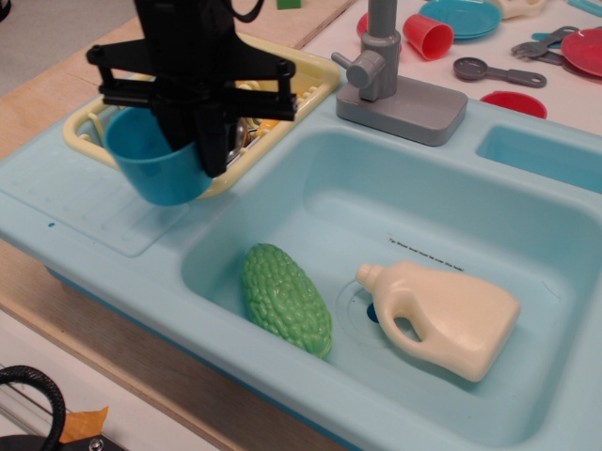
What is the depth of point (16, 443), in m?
0.27
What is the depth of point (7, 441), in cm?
26.7
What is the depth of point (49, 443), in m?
0.27
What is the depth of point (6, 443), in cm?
26.6
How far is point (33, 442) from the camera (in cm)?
26.6
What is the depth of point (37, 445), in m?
0.27
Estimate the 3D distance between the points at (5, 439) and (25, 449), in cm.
1.3
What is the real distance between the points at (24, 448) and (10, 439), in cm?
0.9
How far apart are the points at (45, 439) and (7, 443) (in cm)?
1.8
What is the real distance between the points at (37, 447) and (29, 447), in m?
0.004
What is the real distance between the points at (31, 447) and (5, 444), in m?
0.01
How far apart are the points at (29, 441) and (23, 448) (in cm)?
0.4
